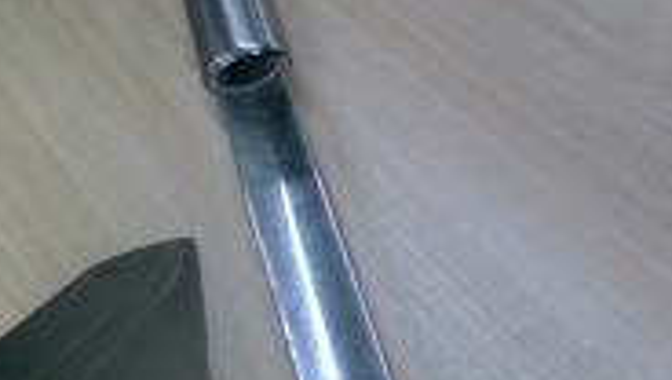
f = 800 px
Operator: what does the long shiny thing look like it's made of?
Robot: polished metal
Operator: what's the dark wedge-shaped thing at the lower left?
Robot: it's probably one of the gripper's own fingers, poking in at the edge of the view.
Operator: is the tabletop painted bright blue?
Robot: no, it's a light tan with a wood-like grain.
Operator: From the camera's point of view, is the flat shaft at (315, 316) or pixel (418, 67) farther away?
Robot: Pixel (418, 67).
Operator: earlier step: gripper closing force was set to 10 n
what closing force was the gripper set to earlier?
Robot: it was set to 10 n.
